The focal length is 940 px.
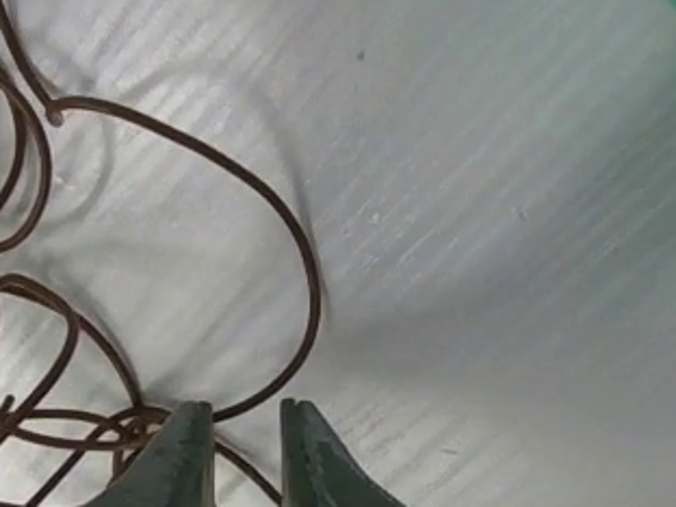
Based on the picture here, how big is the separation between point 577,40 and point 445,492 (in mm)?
78

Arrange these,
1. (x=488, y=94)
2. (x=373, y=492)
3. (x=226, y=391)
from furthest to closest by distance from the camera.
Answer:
(x=226, y=391) → (x=488, y=94) → (x=373, y=492)

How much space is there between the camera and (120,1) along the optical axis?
152 millimetres

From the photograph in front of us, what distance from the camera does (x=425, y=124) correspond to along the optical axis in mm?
147

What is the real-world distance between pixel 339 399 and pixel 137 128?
58 mm

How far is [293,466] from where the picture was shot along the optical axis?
0.113m

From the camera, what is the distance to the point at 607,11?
0.137m

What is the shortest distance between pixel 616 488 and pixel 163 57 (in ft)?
0.337

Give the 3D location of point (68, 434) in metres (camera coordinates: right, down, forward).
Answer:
(-0.053, 0.036, 0.179)

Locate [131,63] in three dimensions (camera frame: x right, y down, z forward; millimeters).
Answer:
(-35, -31, 155)

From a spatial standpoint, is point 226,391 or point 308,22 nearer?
point 308,22

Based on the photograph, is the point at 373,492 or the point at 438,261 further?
the point at 438,261

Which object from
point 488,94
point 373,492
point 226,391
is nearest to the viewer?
point 373,492

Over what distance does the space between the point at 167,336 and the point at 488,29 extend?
0.249 ft

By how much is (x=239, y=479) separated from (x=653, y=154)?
0.091m

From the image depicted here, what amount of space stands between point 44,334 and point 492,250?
3.33 inches

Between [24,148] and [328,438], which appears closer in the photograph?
[328,438]

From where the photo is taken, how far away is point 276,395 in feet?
0.545

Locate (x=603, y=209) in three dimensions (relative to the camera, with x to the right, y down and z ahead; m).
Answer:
(0.039, -0.006, 0.145)

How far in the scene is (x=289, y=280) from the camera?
0.159 meters

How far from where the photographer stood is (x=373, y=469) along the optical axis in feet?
0.544

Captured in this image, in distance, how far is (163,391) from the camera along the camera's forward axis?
0.562 feet

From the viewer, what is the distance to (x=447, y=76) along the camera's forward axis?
0.474 feet
